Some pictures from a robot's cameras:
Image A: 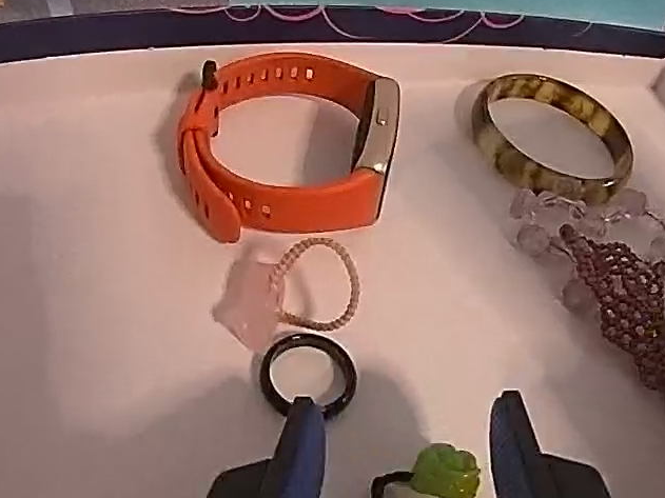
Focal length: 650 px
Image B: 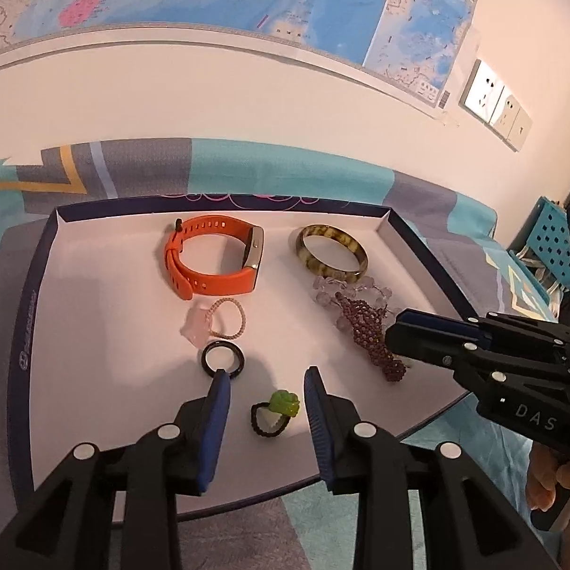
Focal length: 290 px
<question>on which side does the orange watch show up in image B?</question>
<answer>left</answer>
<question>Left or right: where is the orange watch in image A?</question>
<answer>left</answer>
